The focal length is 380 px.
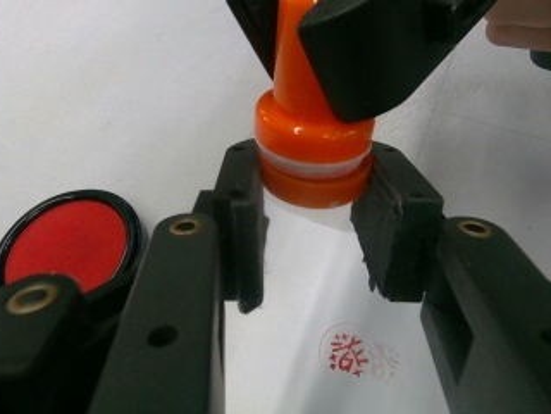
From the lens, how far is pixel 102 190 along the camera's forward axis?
189mm

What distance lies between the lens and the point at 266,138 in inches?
3.80

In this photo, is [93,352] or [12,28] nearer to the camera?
[93,352]

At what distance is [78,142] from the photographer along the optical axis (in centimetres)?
22.5

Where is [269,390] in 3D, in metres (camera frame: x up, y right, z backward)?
(-0.072, -0.002, -0.147)

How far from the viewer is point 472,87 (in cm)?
22.5

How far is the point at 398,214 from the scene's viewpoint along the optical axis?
0.271 feet

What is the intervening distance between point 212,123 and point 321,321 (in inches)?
5.19

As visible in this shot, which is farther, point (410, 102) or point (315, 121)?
point (410, 102)

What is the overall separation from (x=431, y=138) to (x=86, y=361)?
0.645 ft

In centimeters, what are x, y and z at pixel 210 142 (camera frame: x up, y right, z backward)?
(3.7, -3.7, -21.7)

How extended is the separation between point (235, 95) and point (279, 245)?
109 millimetres

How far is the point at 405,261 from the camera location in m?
0.087

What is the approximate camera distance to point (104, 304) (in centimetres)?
7.4

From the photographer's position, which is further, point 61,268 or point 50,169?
point 50,169

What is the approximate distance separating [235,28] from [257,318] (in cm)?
21.0

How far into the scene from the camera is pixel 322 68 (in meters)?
0.089
